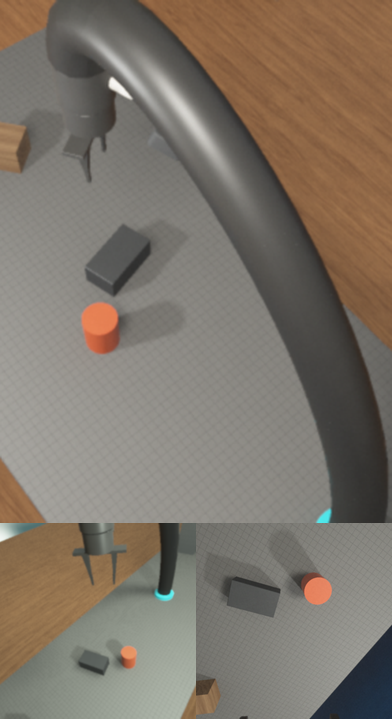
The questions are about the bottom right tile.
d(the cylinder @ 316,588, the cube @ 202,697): 35 cm.
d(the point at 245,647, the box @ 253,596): 15 cm.
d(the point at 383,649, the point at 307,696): 38 cm.
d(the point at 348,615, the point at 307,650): 13 cm.
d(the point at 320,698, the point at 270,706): 14 cm.
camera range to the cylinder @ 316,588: 36 cm.
